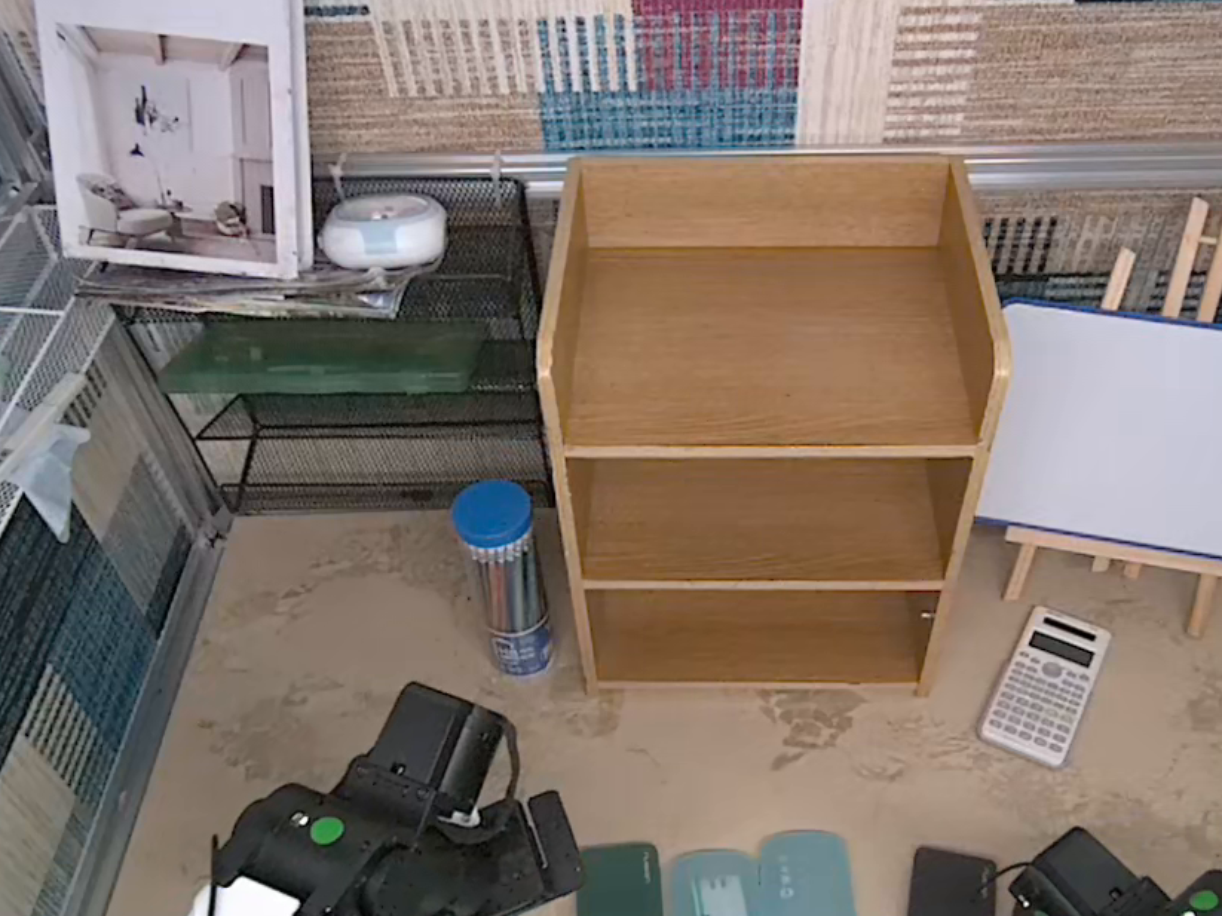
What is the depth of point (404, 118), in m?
0.935
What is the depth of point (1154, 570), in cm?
106.6
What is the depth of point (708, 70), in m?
0.910
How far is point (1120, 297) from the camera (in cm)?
100.3
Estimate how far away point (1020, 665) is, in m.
1.072
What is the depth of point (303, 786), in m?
0.567
